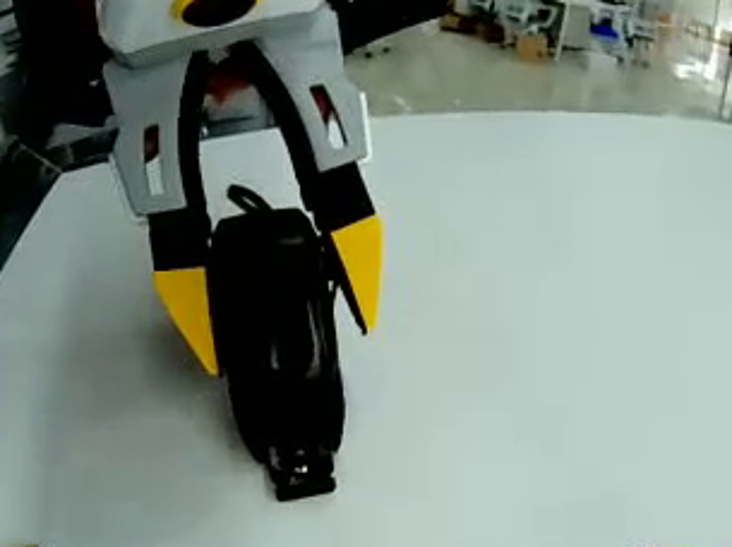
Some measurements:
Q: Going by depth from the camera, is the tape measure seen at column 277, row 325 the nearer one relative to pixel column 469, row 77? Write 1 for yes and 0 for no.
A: 1
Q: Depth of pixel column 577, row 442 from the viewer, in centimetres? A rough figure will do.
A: roughly 21 centimetres
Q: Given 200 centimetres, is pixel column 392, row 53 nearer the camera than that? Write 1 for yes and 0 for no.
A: 0
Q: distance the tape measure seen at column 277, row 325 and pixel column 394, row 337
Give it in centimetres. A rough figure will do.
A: roughly 10 centimetres
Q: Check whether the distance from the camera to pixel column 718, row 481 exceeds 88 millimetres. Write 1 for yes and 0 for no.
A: 1
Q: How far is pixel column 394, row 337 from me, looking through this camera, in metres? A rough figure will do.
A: roughly 0.27 metres
